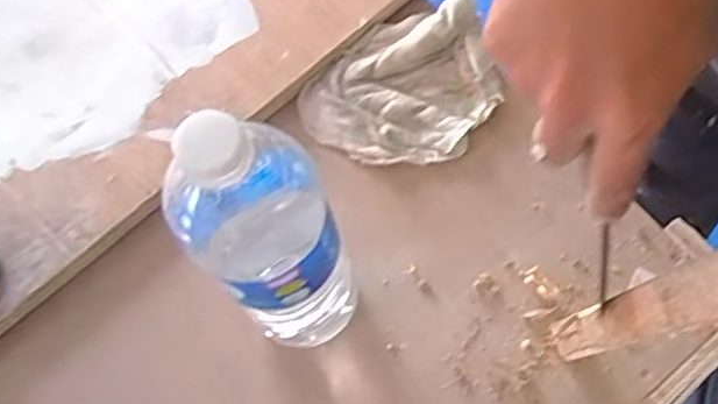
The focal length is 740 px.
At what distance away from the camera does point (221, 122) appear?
0.34 metres

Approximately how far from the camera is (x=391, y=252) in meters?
0.57

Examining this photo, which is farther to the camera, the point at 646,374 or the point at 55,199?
the point at 55,199

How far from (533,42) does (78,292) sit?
424mm

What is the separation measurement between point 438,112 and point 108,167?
0.855 feet

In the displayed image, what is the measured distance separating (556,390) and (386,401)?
4.81 inches

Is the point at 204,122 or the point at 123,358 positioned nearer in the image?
the point at 204,122

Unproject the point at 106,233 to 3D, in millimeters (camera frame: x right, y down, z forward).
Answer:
(-187, 24, 585)

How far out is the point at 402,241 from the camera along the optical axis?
1.887 ft

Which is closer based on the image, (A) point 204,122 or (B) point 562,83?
(B) point 562,83

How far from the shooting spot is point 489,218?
22.50 inches

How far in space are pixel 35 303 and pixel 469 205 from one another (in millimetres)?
329

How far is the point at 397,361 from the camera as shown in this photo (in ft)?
1.77

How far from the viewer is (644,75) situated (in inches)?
10.44

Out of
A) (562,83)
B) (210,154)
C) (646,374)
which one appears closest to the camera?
(562,83)

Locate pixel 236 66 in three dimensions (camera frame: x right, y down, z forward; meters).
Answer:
(-0.098, -0.111, 0.630)

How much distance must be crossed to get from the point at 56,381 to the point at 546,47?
44.6cm

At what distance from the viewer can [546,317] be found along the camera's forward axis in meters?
0.54

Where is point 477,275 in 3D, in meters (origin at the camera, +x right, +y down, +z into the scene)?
(0.090, 0.056, 0.553)

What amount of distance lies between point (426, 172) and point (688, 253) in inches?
8.42

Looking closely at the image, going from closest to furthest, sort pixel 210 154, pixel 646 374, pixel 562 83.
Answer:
pixel 562 83 → pixel 210 154 → pixel 646 374

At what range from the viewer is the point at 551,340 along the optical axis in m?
0.53

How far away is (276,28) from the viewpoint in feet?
2.11
